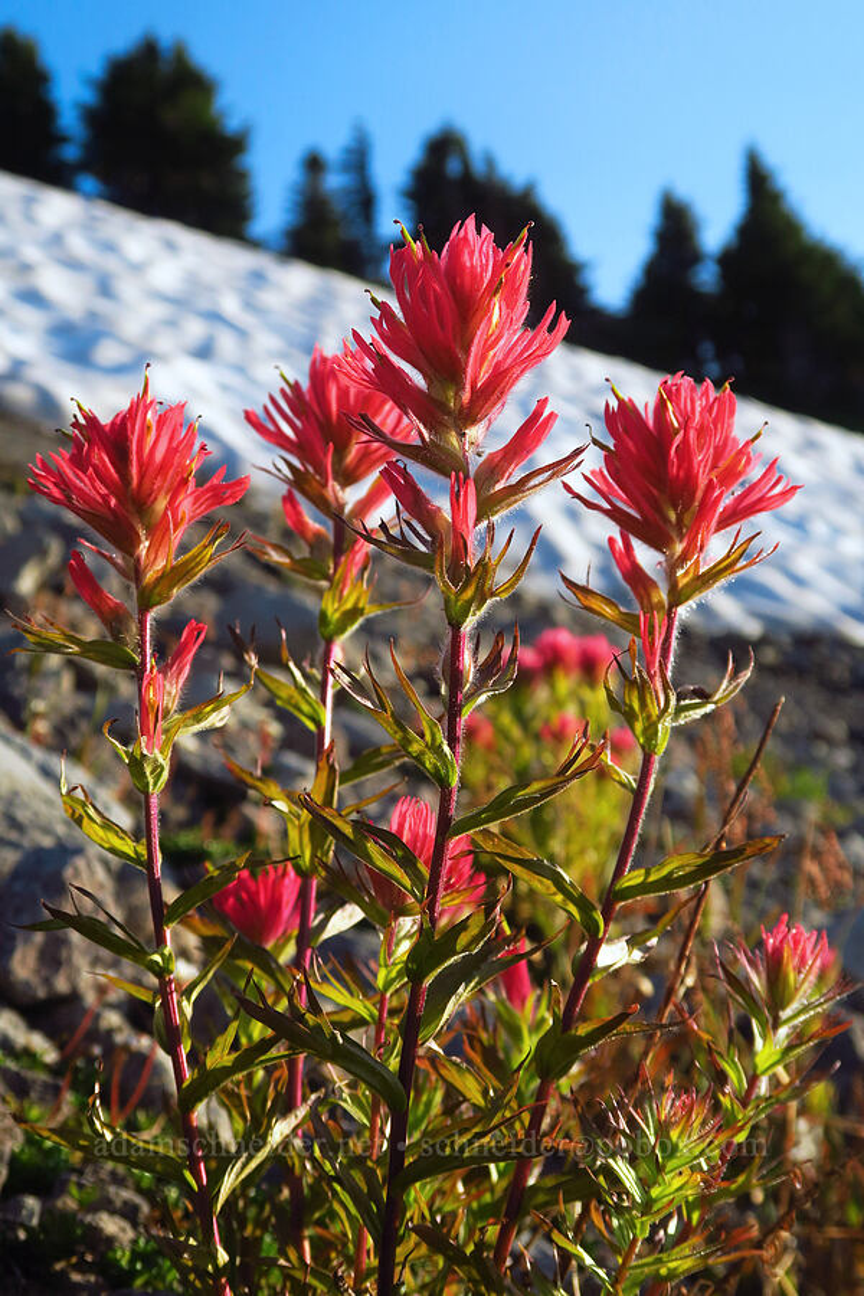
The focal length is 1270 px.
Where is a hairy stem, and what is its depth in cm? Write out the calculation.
Pixel: (310, 897)
Opposite edges: (304, 1254), (333, 523)
Size in pixels = √((333 - 304)² + (1254 - 523)²) = 732 px
Physical size ≈ 22.8 cm
Depth = focal length × physical size / size in pixels = 1270 × 22.8 / 732 = 39.6 cm
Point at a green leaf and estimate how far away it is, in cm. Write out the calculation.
Pixel: (329, 1049)
Opposite edges: (238, 995), (403, 1093)
Size in pixels = √((403 - 238)² + (1093 - 995)²) = 192 px
Physical size ≈ 4.7 cm
Depth = focal length × physical size / size in pixels = 1270 × 4.7 / 192 = 31.1 cm
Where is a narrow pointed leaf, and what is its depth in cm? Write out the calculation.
Pixel: (689, 869)
Opposite edges: (615, 893), (782, 838)
Size in pixels = √((782 - 615)² + (893 - 838)²) = 176 px
Physical size ≈ 4.5 cm
Depth = focal length × physical size / size in pixels = 1270 × 4.5 / 176 = 32.5 cm
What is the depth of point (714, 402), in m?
0.34
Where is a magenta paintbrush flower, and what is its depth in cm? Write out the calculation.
Pixel: (457, 334)
Opposite edges: (454, 467), (474, 219)
Size in pixels = √((474 - 454)² + (467 - 219)²) = 249 px
Physical size ≈ 6.0 cm
Depth = focal length × physical size / size in pixels = 1270 × 6.0 / 249 = 30.6 cm
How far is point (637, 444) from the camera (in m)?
0.33
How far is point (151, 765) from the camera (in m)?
0.33
